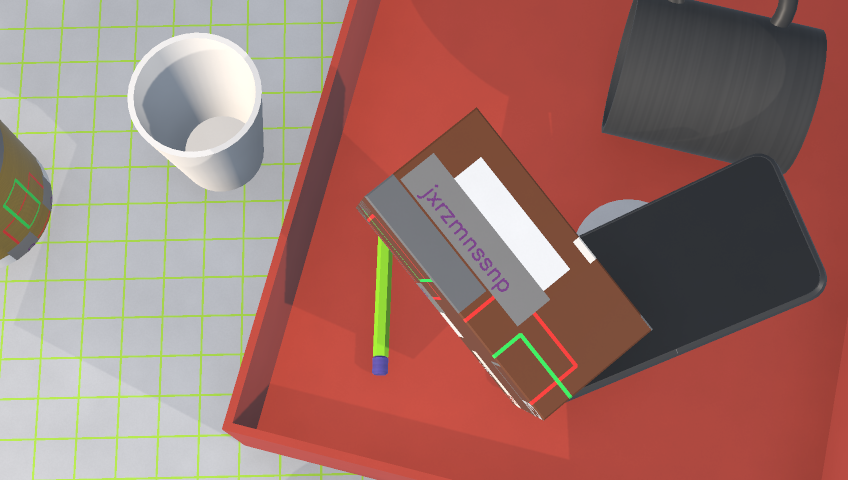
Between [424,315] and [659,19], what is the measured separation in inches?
7.77

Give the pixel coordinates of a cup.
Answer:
(201, 108)

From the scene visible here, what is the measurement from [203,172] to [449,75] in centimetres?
15.6

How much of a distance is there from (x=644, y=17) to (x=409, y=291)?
189 mm

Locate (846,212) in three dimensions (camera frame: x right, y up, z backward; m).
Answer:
(0.233, 0.015, -0.659)

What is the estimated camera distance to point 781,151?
0.610 meters

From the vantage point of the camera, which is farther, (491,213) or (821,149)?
(821,149)

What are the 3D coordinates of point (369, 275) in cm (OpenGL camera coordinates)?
(-3.0, -1.9, -64.9)

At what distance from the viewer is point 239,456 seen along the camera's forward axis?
0.626m

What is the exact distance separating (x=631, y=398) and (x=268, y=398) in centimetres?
19.2

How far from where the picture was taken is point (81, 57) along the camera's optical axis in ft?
2.251

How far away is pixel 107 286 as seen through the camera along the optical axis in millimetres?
650

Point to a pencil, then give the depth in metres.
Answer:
(382,310), 0.636 metres

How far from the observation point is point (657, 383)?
24.92 inches

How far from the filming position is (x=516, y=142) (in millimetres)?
669

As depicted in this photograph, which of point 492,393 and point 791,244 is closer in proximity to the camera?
point 791,244

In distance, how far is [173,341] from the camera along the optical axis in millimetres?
642

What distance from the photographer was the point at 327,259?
0.651 metres

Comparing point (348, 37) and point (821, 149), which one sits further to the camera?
point (821, 149)
